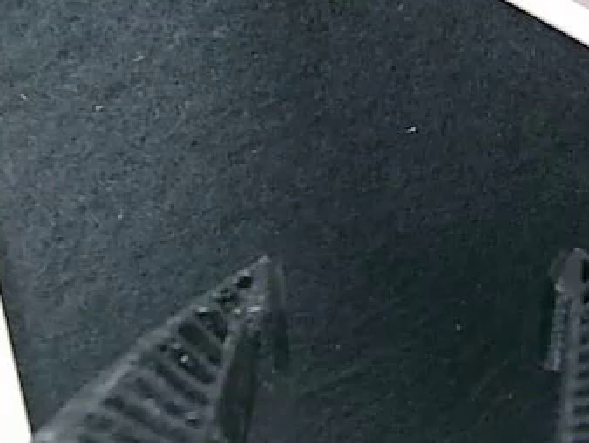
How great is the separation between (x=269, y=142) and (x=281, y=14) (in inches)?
1.22

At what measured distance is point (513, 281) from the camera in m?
0.168

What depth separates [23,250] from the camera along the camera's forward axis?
17.2 centimetres

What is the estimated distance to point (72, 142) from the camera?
177 millimetres

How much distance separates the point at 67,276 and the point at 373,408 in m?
0.070

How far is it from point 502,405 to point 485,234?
0.120 ft

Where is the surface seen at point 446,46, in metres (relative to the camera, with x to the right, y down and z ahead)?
(0.036, -0.041, 0.180)

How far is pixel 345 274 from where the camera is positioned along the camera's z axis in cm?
16.9

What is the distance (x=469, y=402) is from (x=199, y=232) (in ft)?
0.222

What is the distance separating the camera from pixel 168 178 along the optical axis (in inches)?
6.87

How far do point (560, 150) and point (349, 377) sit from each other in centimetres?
7.0

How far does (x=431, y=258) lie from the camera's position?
0.170m

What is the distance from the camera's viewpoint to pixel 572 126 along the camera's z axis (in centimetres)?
17.5

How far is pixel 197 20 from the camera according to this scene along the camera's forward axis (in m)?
0.182

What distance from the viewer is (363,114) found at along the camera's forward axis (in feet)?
0.580

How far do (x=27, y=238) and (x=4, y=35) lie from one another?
0.047m

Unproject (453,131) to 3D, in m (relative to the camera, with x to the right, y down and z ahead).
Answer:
(0.036, -0.020, 0.175)

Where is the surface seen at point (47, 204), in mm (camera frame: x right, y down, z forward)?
(-52, -4, 174)
